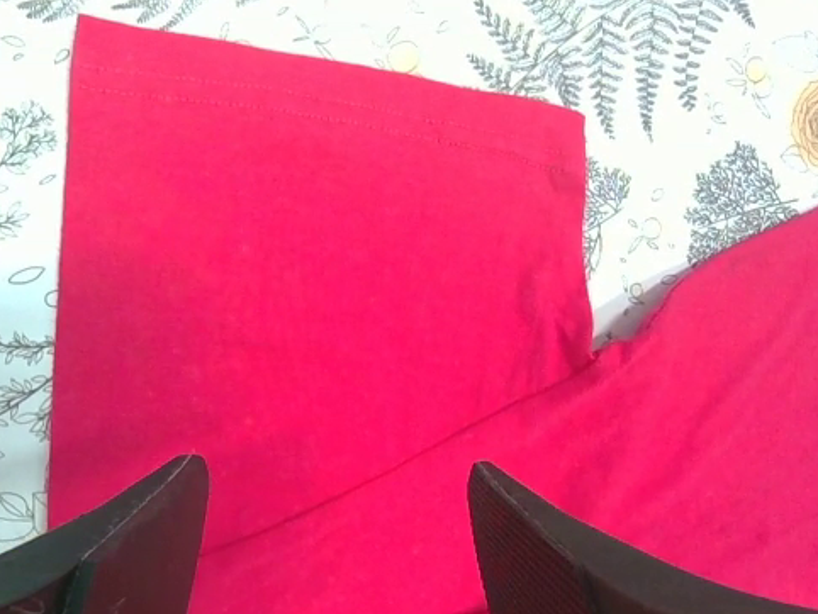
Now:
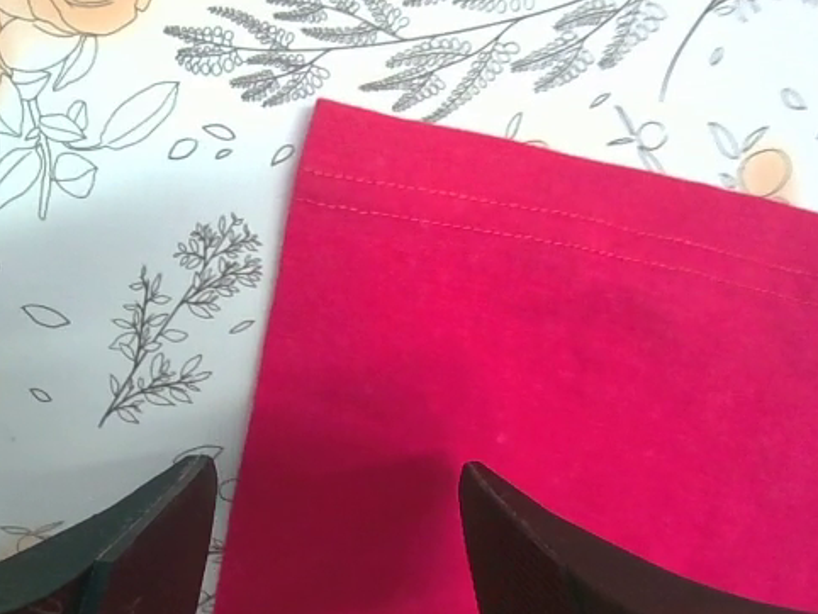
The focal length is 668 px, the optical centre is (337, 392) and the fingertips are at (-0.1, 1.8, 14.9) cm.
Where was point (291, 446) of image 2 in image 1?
[95, 264]
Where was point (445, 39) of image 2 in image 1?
out of view
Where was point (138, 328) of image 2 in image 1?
out of view
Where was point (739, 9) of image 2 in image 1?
out of view
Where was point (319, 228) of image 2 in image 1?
[93, 106]
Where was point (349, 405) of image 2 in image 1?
[132, 231]
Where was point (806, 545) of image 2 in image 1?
[474, 312]
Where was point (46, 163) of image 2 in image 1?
out of view
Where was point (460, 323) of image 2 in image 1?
[204, 168]
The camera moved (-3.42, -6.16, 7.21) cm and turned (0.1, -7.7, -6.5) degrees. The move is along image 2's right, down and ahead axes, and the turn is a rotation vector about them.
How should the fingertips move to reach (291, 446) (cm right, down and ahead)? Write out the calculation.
Match in image 1: (95, 264)
Lens distortion: small
Corrected for the turn = (95, 264) rotated by (-0.1, 7.7, 6.5) degrees = (207, 249)
Disparity in y = 249 − 446 = -197 px
Pixels from centre = 249 − 392 = -143 px
Depth = (focal length × move down − pixels from centre × move ahead) / disparity = (668 × (-6.16) − (-143) × 7.21) / (-197) = (-4114.88 − (-1031.03)) / (-197) = -3083.85 / (-197) = 15.7 cm
Right of the camera = (x − centre x) × depth / focal length = (291 − 337) × 15.7 / 668 = -1.1 cm
Down from the camera = (y − centre y) × depth / focal length = (446 − 392) × 15.7 / 668 = 1.3 cm
From the fingertips = (right, down, depth) − fingertips = (-1.1, 1.3, 15.7) − (-0.1, 1.8, 14.9) = (-1.0, -0.5, 0.8) cm
Between the fingers? maybe
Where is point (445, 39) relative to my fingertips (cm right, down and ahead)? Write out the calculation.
Match in image 1: out of view, so can't triangulate
Estimated depth ≈ 14.5 cm
Right of the camera = (x − centre x) × depth / focal length = (445 − 337) × 14.5 / 668 = 2.3 cm
Down from the camera = (y − centre y) × depth / focal length = (39 − 392) × 14.5 / 668 = -7.7 cm
From the fingertips = (right, down, depth) − fingertips = (2.3, -7.7, 14.5) − (-0.1, 1.8, 14.9) = (2.4, -9.5, -0.4) cm
Between the fingers? no
